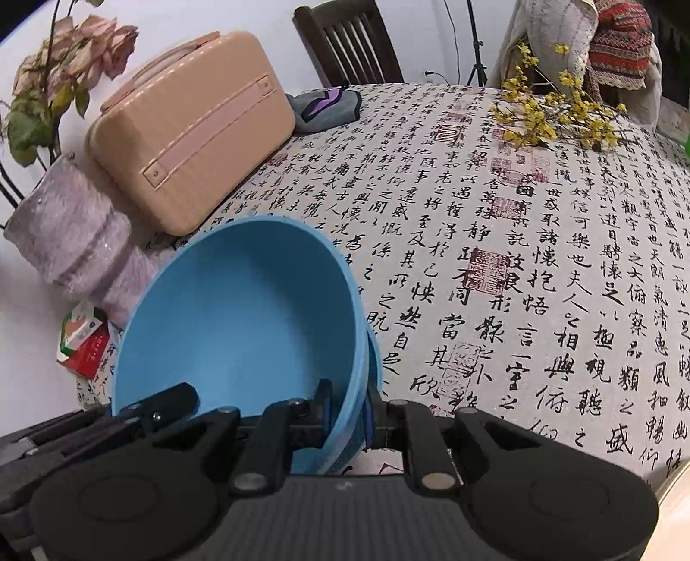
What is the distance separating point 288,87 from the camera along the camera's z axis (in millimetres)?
669

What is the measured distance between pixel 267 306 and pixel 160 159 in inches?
12.83

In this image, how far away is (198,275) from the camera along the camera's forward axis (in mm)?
173

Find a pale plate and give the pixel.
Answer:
(677, 496)

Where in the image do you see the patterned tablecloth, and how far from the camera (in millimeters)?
(539, 242), 280 millimeters

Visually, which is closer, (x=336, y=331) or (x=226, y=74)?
(x=336, y=331)

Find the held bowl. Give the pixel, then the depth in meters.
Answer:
[242,319], 0.187 meters

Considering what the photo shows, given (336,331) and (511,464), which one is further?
(336,331)

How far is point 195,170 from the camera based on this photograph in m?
0.394

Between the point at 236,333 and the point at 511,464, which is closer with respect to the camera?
the point at 511,464

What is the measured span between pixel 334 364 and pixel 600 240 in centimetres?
31.2

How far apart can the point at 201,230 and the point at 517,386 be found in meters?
0.465

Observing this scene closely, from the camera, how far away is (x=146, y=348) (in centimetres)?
16.1

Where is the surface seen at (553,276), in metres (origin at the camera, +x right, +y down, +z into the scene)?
(0.195, -0.032, 0.256)

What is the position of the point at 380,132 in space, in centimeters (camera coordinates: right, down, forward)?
(5.5, -29.0, 46.3)

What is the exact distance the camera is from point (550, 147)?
0.349 meters

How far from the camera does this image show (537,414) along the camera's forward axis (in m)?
0.204

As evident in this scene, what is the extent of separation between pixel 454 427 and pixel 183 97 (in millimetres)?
475

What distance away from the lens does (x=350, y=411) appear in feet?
0.340

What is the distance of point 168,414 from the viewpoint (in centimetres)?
14.1
